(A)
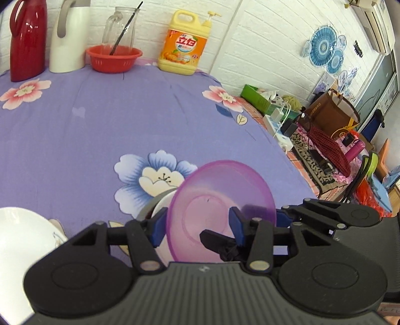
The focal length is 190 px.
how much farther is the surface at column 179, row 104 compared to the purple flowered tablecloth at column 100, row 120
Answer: about 5.4 inches
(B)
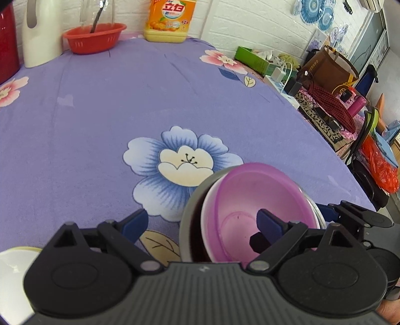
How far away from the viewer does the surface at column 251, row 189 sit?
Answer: about 6.2 inches
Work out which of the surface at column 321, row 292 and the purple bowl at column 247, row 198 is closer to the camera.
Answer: the surface at column 321, row 292
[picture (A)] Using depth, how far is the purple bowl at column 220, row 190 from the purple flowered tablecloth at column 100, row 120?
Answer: about 10.4 inches
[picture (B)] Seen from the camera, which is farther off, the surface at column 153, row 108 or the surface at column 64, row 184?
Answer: the surface at column 153, row 108
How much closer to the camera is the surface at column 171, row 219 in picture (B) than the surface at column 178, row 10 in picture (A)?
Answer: 11.0 inches
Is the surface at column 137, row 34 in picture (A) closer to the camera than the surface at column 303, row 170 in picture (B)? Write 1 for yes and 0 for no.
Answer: 0
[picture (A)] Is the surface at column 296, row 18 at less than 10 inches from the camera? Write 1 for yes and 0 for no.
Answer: 0
